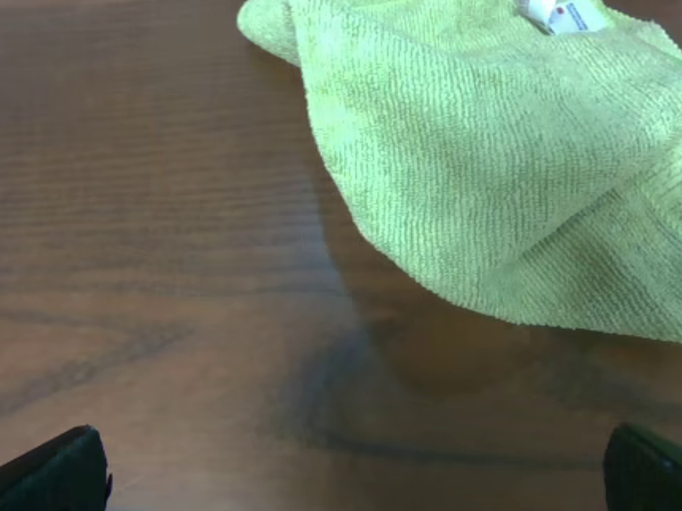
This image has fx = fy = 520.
* **lateral and vertical gripper move to the lime-green cloth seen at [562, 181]:** 6 centimetres right, 3 centimetres up
* **TCP advance needed to reach the lime-green cloth:** 8 centimetres
